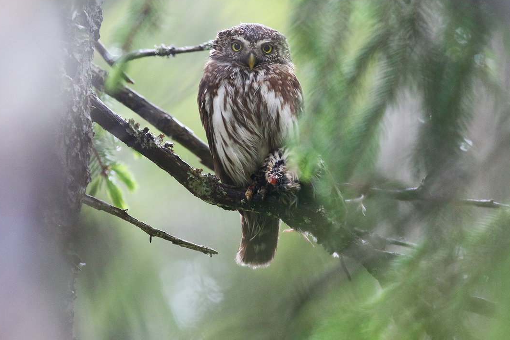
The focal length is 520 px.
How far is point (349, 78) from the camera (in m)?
0.21
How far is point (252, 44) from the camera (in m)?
0.41
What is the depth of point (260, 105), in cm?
38.1
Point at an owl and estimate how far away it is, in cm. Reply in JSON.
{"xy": [249, 120], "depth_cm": 38.3}
